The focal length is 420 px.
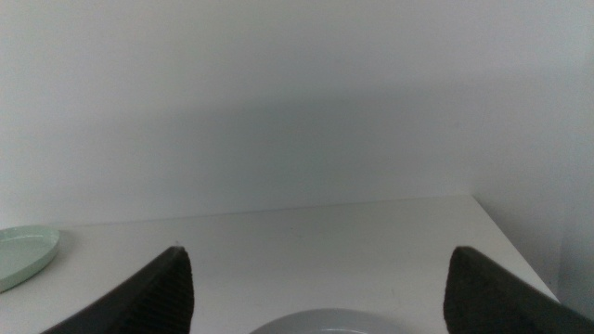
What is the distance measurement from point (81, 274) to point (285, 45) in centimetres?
40.8

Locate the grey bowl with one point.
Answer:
(324, 322)

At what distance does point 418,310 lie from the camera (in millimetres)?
407

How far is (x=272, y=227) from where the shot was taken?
0.61 metres

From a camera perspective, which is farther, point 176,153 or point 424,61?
point 176,153

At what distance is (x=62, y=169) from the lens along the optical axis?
0.67 m

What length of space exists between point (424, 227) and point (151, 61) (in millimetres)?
446

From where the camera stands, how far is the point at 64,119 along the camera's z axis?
640 millimetres

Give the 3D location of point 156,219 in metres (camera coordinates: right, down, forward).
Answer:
(-0.220, 0.083, 0.689)

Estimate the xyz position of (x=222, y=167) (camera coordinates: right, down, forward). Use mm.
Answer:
(-107, -3, 651)

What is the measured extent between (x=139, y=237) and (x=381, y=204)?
372 millimetres

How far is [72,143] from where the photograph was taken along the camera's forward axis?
0.65 m

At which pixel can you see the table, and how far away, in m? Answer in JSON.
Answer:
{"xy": [473, 230], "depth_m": 0.544}

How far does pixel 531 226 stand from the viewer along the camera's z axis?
65.2cm

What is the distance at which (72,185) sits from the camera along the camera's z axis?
0.68 meters

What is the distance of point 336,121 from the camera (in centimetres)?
61.5

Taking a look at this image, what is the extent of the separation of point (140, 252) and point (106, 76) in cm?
26.0

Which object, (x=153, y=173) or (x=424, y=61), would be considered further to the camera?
(x=153, y=173)

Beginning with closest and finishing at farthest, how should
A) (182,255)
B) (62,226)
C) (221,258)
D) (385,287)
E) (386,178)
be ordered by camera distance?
(182,255)
(385,287)
(221,258)
(386,178)
(62,226)
